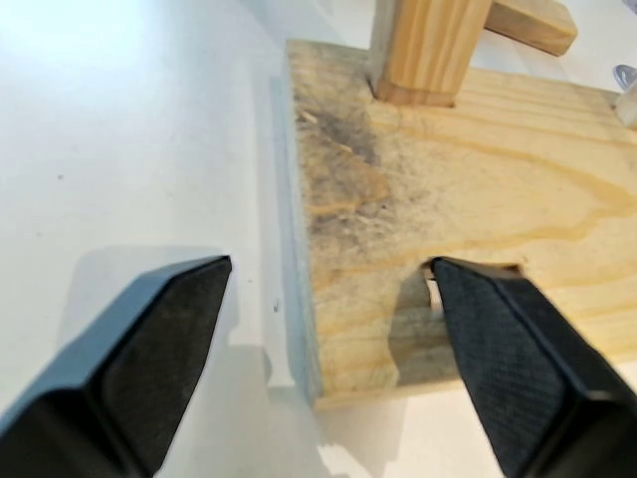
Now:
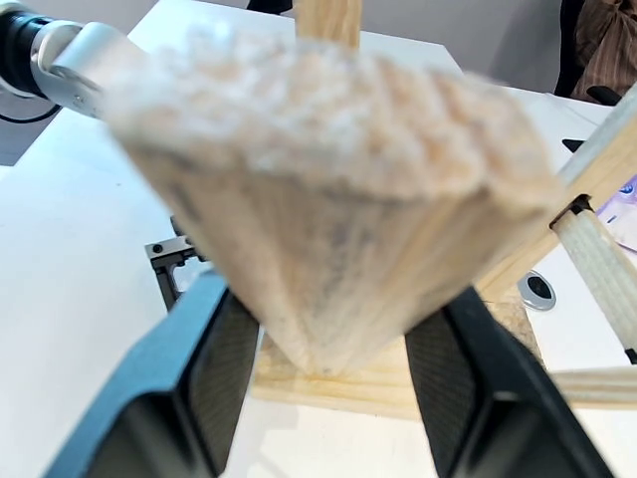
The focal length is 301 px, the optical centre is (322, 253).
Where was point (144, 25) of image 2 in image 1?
out of view
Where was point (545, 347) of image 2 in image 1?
out of view
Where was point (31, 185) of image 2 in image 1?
out of view
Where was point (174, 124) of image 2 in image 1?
moved
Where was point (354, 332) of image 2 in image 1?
moved
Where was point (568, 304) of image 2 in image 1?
out of view
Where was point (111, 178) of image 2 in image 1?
out of view
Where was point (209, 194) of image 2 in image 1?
moved
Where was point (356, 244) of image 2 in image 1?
moved
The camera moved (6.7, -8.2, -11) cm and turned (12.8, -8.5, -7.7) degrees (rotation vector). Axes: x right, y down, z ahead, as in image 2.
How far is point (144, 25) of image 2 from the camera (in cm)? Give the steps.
Same point in image 1: out of view, so can't triangulate
Depth ~ 55.5 cm
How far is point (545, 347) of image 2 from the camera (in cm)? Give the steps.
Same point in image 1: out of view, so can't triangulate
Depth ~ 27.8 cm
